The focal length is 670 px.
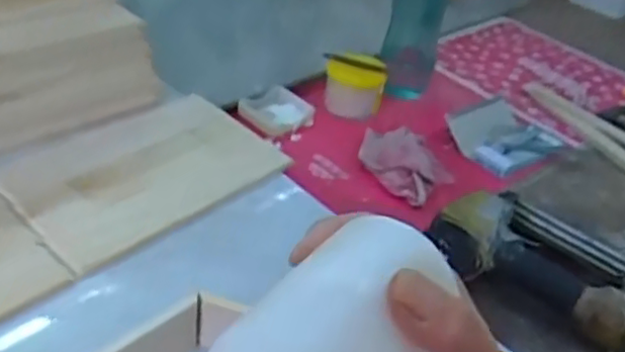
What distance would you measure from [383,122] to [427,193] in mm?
215

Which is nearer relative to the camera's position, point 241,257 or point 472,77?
point 241,257

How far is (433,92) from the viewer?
96.3 centimetres

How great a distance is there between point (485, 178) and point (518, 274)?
0.223m

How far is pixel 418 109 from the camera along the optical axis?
0.973m

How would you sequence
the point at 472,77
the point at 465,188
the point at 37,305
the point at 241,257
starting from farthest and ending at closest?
the point at 472,77 > the point at 465,188 > the point at 241,257 > the point at 37,305

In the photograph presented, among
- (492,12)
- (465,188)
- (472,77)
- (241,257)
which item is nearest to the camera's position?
(241,257)

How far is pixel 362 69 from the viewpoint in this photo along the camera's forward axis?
2.924 feet

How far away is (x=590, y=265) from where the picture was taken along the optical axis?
0.658m

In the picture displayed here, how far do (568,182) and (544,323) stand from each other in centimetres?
26.9

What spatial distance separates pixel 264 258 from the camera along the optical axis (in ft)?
2.026

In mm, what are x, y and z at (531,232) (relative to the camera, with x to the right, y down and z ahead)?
(224, 57, 685)

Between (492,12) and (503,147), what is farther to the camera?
(492,12)

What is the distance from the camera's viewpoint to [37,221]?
62.4cm

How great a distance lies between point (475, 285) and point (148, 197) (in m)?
0.334

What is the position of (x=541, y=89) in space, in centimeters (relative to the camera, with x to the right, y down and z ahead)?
(35.0, -13.2, 102.1)

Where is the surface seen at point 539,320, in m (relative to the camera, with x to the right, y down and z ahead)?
(0.211, 0.134, 0.622)

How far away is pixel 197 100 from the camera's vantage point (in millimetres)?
798

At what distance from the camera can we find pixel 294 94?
2.869ft

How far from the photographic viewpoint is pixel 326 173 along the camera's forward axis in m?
0.782

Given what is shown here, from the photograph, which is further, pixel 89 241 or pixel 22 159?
pixel 22 159

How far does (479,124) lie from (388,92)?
0.440 feet

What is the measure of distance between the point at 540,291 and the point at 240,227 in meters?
0.292
